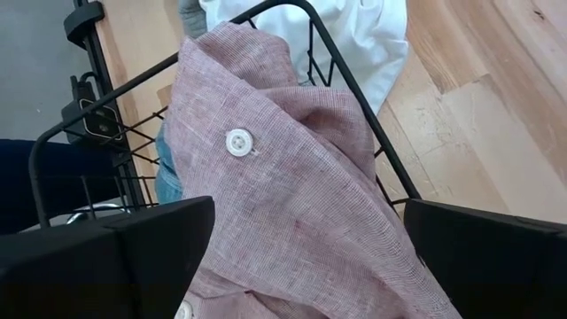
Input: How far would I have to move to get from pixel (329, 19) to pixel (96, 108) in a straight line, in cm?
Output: 20.5 centimeters
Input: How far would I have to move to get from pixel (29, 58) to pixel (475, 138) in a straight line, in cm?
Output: 213.7 centimeters
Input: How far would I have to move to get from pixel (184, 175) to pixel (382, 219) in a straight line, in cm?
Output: 10.6 centimeters
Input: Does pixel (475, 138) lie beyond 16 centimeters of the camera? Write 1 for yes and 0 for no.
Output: 1
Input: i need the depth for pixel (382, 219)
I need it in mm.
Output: 124 millimeters
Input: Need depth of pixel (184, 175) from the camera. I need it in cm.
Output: 16.0 centimeters
